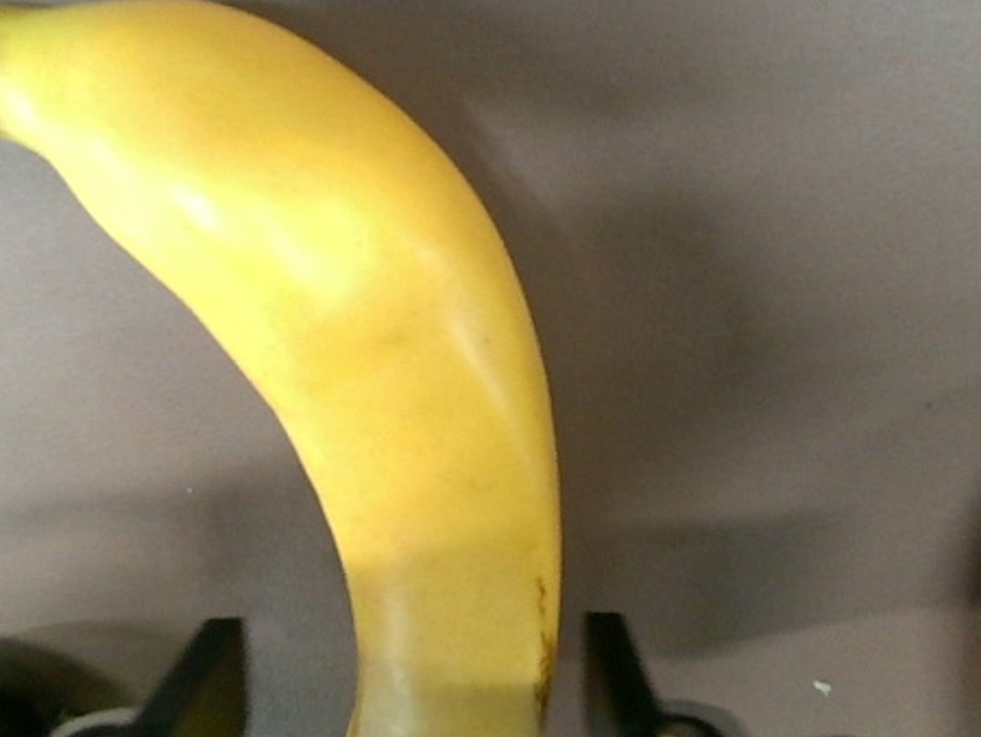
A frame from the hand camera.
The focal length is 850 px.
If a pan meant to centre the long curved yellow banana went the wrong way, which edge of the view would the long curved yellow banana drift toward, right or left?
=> Left.
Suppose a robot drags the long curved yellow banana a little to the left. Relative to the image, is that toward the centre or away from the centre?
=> Away from the centre.
